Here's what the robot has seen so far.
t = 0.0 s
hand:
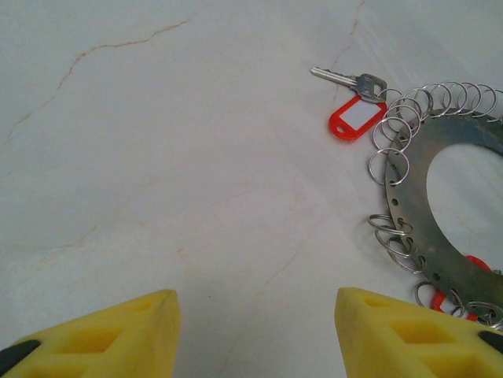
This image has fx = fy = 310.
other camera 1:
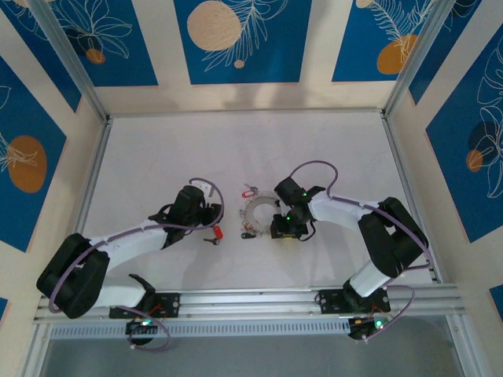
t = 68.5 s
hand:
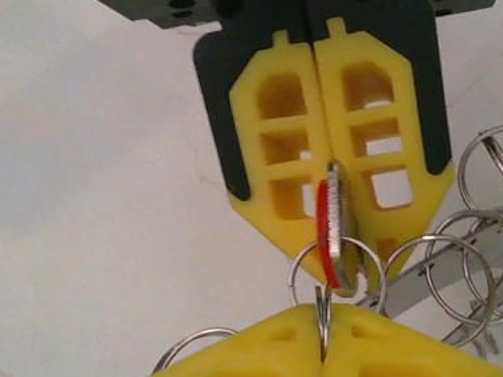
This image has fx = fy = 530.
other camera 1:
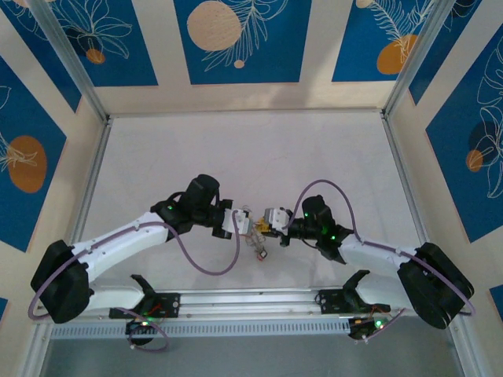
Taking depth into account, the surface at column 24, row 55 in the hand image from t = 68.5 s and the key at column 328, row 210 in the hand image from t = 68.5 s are forty-five centimetres apart.
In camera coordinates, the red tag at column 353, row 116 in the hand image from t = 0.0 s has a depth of twenty centimetres.
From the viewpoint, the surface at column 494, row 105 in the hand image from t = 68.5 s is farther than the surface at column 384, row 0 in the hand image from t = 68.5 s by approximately fourteen centimetres.
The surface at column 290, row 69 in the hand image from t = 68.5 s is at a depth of eleven centimetres.
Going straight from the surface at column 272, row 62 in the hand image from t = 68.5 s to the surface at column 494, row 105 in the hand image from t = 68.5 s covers seventeen centimetres.
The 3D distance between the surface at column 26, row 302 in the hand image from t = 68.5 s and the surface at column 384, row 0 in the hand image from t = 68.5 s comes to thirty-four centimetres.
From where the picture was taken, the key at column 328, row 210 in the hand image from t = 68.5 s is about eleven centimetres away.
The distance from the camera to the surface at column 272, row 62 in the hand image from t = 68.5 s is eleven centimetres.
